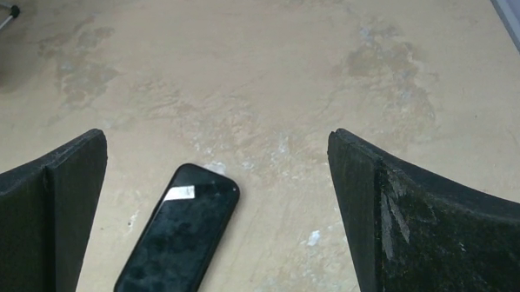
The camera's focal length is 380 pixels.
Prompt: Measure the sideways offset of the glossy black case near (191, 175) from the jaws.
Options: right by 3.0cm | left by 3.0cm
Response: left by 3.0cm

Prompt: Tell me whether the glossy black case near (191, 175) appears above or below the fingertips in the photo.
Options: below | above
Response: below

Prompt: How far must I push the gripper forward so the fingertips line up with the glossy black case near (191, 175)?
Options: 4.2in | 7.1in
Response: 4.2in

